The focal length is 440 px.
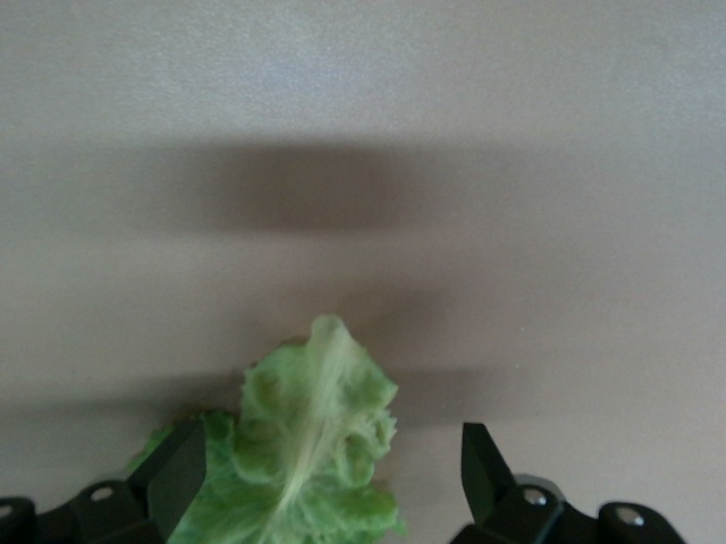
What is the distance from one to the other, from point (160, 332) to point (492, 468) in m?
0.121

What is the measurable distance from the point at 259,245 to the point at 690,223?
0.167 meters

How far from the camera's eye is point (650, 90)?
0.153 m

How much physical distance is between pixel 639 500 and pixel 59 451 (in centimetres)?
26.4

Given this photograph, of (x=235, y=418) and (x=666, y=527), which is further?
(x=235, y=418)

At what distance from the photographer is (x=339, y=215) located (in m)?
0.154

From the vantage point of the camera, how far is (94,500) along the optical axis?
0.333 feet

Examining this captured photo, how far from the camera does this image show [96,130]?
0.450 feet

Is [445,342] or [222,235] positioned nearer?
[222,235]

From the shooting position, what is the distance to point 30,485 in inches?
6.83

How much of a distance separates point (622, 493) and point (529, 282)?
12.9cm

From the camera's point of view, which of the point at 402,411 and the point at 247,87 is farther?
the point at 402,411

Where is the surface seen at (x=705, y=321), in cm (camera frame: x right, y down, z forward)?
(14.6, 2.0, 18.7)

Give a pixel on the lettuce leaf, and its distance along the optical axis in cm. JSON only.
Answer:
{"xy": [306, 465], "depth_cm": 16.2}

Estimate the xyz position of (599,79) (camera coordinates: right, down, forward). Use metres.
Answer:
(0.081, -0.067, 0.150)

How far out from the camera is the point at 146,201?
14.5 cm

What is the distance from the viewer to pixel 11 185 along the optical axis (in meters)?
0.139

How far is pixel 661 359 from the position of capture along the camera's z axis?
0.191 meters
